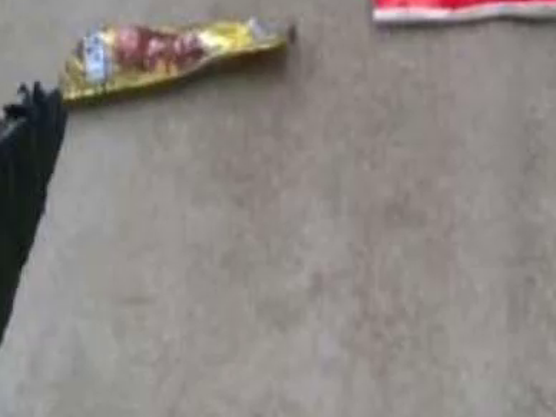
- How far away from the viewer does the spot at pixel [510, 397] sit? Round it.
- 42 centimeters
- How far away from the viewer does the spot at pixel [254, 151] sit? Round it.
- 53 centimeters
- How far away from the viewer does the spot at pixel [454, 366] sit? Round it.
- 43 centimeters
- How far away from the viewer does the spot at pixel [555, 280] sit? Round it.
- 45 centimeters
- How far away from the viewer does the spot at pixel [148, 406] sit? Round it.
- 43 centimeters
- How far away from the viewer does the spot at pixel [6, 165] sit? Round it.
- 10 centimeters
